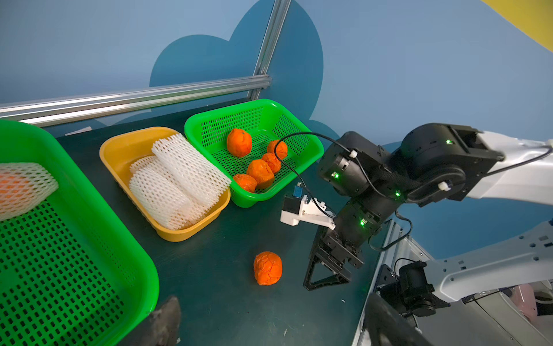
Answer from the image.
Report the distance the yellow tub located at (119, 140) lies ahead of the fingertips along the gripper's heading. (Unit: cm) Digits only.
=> 31.6
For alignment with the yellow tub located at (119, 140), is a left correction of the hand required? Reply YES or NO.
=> YES.
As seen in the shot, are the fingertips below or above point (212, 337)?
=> Above.
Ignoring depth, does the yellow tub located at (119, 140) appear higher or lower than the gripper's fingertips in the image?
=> Higher.
